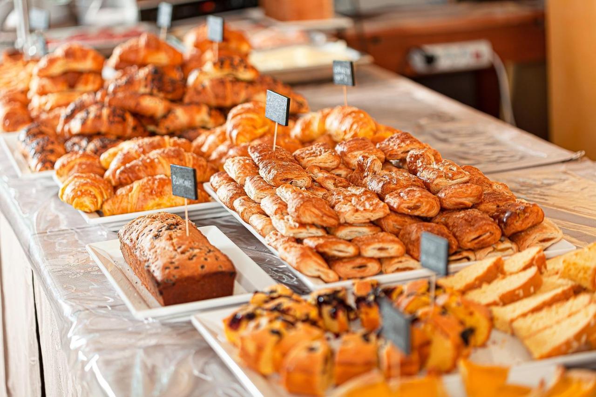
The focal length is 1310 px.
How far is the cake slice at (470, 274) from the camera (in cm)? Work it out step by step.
Edge pixels: (441, 286), (502, 258)
Physical size ≈ 9.6 cm
Size in pixels = √((502 - 441)² + (286 - 258)²) = 67 px
Depth = focal length × physical size / size in pixels = 1310 × 9.6 / 67 = 187.7 cm
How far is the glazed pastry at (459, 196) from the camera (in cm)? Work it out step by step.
Edge pixels: (436, 196), (483, 191)
Physical size ≈ 7.2 cm
Size in pixels = √((483 - 436)² + (196 - 191)²) = 47 px
Depth = focal length × physical size / size in pixels = 1310 × 7.2 / 47 = 200.7 cm
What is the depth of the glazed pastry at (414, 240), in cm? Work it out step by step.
Edge pixels: (403, 244), (452, 235)
Physical size ≈ 7.4 cm
Size in pixels = √((452 - 403)² + (244 - 235)²) = 50 px
Depth = focal length × physical size / size in pixels = 1310 × 7.4 / 50 = 193.9 cm
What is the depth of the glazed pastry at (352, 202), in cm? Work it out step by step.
Edge pixels: (323, 197), (389, 212)
Physical size ≈ 10.3 cm
Size in pixels = √((389 - 323)² + (212 - 197)²) = 68 px
Depth = focal length × physical size / size in pixels = 1310 × 10.3 / 68 = 198.4 cm
